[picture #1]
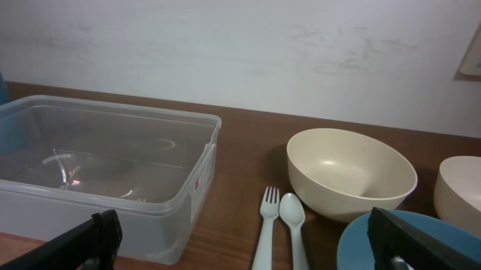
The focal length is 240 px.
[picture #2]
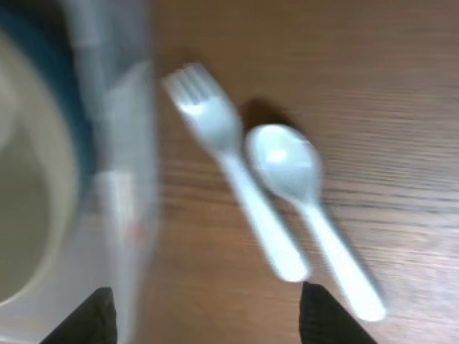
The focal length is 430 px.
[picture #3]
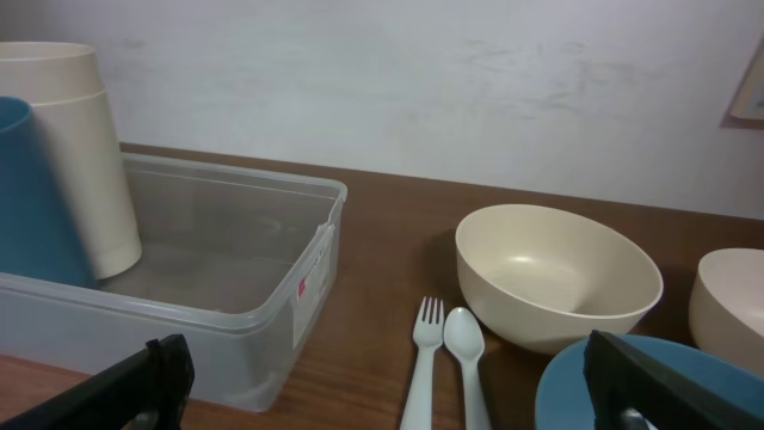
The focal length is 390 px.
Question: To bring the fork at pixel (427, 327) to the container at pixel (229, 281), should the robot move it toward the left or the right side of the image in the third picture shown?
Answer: left

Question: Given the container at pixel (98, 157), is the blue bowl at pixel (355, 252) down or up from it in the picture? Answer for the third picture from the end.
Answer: down

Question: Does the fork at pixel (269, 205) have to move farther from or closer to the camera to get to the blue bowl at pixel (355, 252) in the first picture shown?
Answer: closer

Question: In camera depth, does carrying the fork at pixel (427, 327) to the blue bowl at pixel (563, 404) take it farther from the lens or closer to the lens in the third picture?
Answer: closer

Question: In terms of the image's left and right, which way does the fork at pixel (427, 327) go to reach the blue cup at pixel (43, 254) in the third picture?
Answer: left

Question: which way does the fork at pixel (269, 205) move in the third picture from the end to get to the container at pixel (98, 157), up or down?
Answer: up

